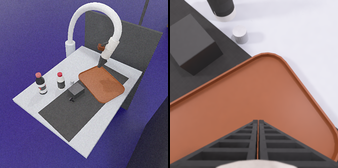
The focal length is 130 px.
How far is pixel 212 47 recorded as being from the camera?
0.785 ft

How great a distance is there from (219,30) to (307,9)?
19.8 centimetres

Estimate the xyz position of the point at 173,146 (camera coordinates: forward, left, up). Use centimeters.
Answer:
(22.5, 12.9, -10.1)

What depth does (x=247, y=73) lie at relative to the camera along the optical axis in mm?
249

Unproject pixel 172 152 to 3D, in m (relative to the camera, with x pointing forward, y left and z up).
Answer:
(0.222, 0.129, -0.108)

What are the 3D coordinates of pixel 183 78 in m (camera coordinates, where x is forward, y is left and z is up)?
(0.266, 0.134, 0.011)

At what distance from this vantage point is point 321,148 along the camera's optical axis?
195 mm

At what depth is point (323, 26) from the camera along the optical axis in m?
0.266

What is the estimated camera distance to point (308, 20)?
275 mm

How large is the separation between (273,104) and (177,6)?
0.323 m

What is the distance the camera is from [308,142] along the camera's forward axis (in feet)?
0.657

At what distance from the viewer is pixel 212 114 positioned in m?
0.233

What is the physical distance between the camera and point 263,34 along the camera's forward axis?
0.277 metres

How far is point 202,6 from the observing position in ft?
1.056
